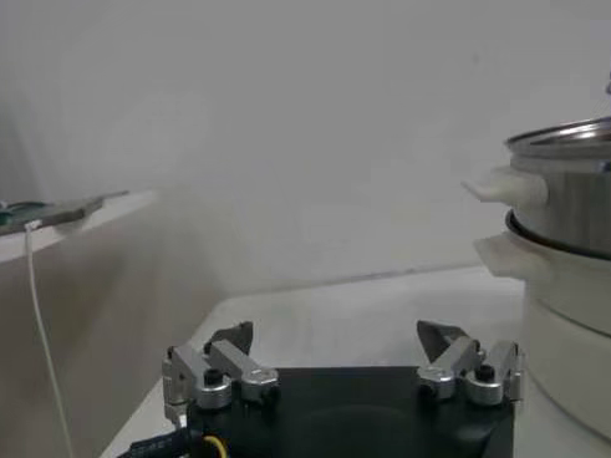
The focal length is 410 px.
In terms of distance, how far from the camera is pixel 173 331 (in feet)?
2.526

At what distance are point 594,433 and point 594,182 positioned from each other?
18.9 cm

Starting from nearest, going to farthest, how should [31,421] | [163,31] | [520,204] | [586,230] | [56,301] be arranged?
[586,230], [520,204], [163,31], [56,301], [31,421]

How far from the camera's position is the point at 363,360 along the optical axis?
0.462 meters

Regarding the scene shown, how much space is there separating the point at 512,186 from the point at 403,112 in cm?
37.6

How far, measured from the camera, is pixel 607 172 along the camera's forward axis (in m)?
0.238

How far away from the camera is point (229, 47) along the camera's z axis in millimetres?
645

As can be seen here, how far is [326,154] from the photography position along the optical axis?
2.191 feet

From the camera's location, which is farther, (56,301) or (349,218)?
(56,301)

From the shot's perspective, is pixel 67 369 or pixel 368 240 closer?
pixel 368 240

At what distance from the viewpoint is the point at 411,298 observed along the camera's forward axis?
599 mm

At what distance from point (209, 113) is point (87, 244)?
329 millimetres

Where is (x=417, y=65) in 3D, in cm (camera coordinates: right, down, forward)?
(17.0, -24.8, 62.3)

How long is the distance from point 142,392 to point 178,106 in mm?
551

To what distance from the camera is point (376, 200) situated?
677 mm

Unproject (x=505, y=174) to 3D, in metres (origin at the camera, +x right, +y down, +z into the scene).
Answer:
(0.155, -0.042, 0.315)

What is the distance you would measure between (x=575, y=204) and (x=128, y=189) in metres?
0.661

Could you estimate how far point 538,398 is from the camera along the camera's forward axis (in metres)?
0.342

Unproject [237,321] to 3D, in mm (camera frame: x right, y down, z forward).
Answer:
(-104, 142, 628)

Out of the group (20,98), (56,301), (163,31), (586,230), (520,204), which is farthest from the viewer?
(56,301)

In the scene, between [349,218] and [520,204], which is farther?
[349,218]

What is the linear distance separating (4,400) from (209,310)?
0.504 m

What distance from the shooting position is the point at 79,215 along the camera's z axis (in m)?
0.390
